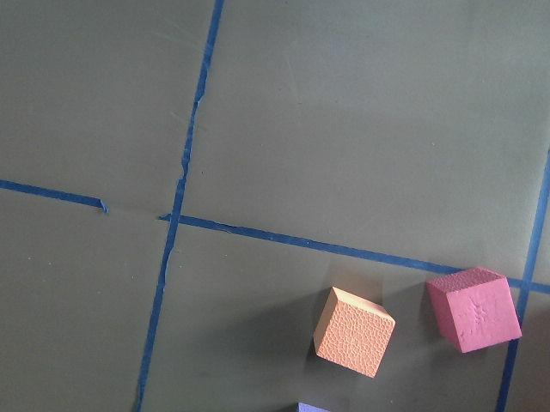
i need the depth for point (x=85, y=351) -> Roughly 46.2 centimetres from the viewpoint.
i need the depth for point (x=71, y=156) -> Roughly 46.2 centimetres from the viewpoint.
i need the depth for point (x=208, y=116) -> Roughly 45.5 centimetres from the viewpoint.
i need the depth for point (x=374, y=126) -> Roughly 44.5 centimetres from the viewpoint.
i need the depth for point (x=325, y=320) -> Roughly 41.3 centimetres from the viewpoint.
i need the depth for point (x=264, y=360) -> Roughly 45.1 centimetres from the viewpoint.
